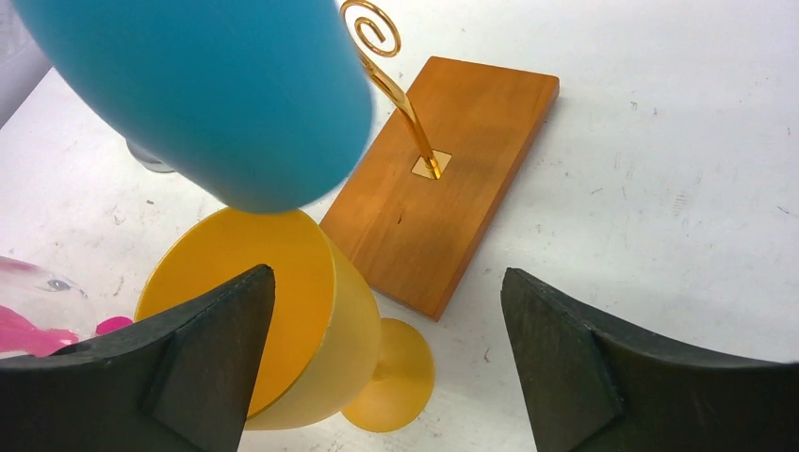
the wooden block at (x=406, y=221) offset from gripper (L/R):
11 millimeters to the right
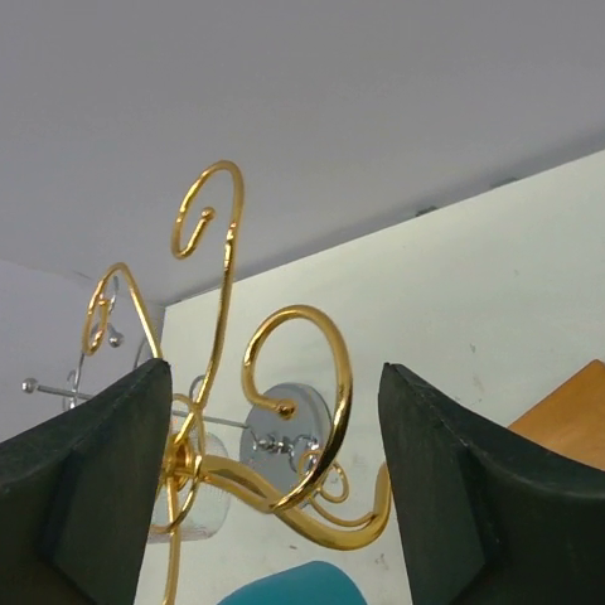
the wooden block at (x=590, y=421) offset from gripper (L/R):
221 millimeters to the right
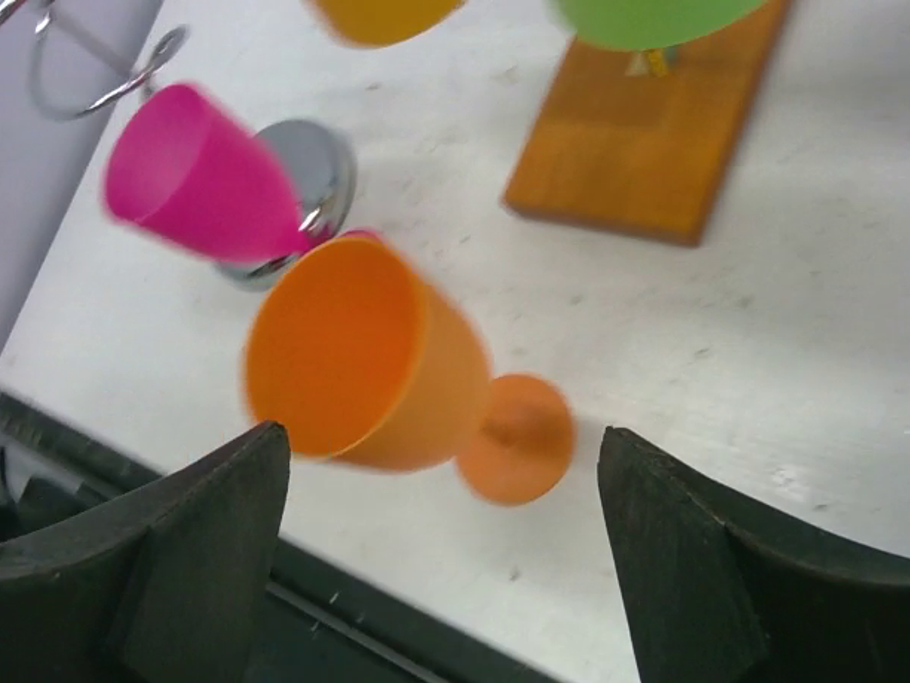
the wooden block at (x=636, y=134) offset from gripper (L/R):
107 millimeters to the right
